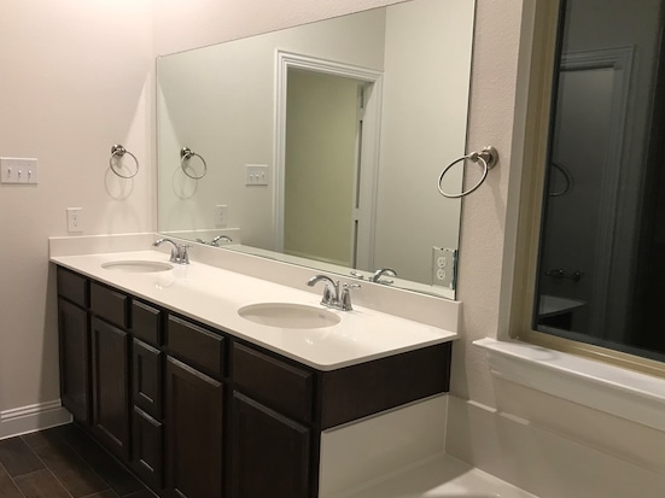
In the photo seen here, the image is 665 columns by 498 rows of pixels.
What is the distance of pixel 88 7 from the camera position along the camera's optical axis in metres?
2.96

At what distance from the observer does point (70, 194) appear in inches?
118

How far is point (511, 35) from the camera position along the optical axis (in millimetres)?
1667

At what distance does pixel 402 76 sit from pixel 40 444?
7.47ft

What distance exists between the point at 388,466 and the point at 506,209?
0.78m

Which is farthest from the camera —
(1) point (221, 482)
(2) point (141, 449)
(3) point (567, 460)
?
(2) point (141, 449)

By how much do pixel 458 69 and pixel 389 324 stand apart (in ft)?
2.55

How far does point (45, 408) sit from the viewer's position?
3023mm

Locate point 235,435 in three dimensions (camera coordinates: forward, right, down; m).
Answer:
(1.86, -0.29, 0.56)

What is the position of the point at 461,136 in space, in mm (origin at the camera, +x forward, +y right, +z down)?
(1810, 367, -319)

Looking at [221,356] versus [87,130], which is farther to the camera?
[87,130]

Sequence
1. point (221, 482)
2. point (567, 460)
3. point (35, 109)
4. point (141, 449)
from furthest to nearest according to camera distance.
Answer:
point (35, 109)
point (141, 449)
point (221, 482)
point (567, 460)

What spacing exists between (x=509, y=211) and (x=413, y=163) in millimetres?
407

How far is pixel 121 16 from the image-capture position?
3.07 m

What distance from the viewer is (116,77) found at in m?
3.09

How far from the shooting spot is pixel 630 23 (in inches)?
61.6

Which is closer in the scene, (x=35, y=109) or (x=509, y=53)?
(x=509, y=53)

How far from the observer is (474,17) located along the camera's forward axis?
5.74 feet

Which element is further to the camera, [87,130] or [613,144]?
[87,130]

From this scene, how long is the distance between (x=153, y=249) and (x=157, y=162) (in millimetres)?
449

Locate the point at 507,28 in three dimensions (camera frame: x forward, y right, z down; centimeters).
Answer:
(167, 46, -58)

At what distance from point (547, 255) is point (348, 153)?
0.84 m

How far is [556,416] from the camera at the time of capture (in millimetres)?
1618
